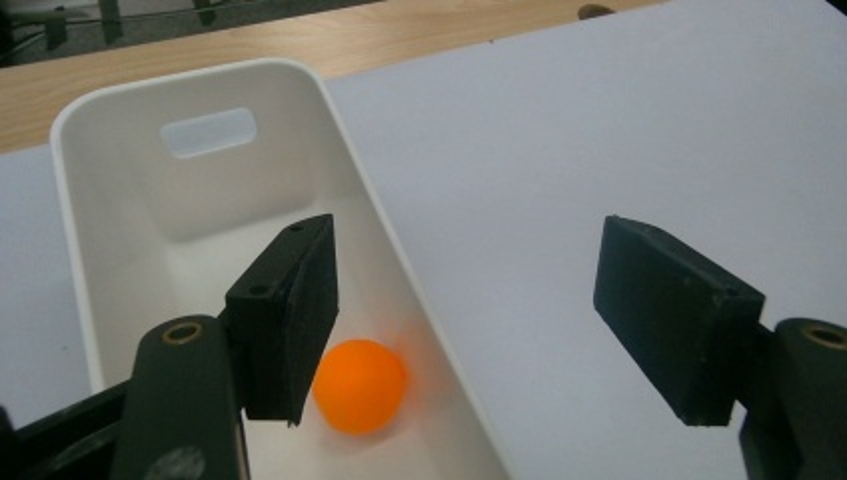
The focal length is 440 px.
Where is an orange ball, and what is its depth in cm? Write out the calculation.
Position in the image: (360, 387)
Edge pixels: (349, 432), (372, 341)
Size in pixels = sqrt((372 - 349)^2 + (432 - 341)^2) = 94 px
Actual size ≈ 4.2 cm
Depth = focal length * actual size / size in pixels = 440 * 4.2 / 94 = 19.7 cm
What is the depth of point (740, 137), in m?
0.346
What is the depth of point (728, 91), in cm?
37.2
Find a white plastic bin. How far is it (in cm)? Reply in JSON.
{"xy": [120, 211], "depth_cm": 20.3}
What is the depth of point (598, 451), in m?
0.220
